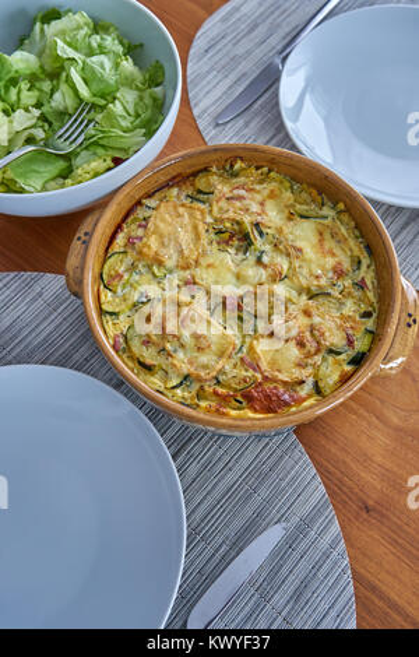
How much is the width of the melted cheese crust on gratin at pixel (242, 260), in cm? 24.4 cm
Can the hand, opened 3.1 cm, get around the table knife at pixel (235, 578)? yes
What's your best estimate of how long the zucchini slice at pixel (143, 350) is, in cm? 3.9 cm
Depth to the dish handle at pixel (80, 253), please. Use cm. 80.3 cm
